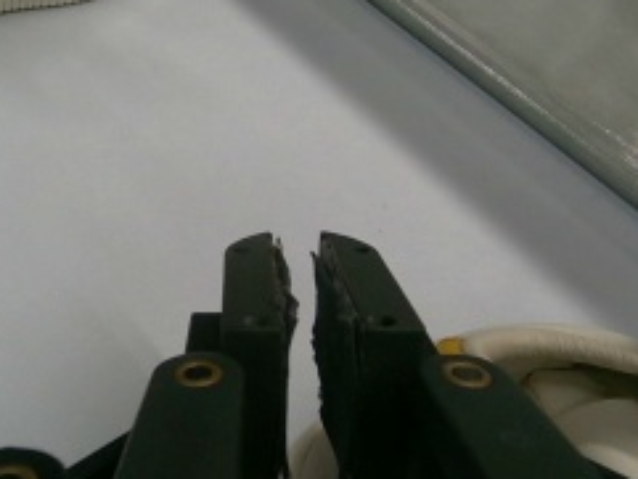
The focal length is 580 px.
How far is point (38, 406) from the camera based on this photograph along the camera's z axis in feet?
0.42

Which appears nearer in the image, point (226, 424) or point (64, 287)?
point (226, 424)

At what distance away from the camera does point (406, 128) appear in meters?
0.22

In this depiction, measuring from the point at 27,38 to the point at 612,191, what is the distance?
0.23m

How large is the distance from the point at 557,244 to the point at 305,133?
0.10 meters

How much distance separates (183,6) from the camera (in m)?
0.23

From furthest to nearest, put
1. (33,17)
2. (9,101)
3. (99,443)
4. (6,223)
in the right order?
1. (33,17)
2. (9,101)
3. (6,223)
4. (99,443)

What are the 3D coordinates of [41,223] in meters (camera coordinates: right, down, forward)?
(-0.079, -0.005, 0.155)

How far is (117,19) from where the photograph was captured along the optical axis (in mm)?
215

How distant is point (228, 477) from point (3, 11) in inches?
8.10

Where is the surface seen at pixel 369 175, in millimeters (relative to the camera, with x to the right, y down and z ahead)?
(17, -22, 203)

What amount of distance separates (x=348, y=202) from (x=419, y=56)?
97 mm

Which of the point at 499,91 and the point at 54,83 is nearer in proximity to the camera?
the point at 54,83

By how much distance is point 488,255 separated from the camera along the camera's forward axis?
197 mm

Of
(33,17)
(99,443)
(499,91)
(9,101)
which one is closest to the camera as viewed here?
(99,443)

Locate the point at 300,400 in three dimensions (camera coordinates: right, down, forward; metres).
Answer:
(-0.005, 0.040, 0.144)

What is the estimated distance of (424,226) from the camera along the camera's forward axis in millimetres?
196

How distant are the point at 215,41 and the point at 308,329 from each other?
0.13m

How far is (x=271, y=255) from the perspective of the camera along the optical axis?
0.09 metres

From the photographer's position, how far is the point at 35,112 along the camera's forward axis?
177mm

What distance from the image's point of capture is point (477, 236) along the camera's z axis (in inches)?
7.90

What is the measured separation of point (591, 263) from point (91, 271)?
0.541 feet

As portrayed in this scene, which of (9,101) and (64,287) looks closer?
(64,287)
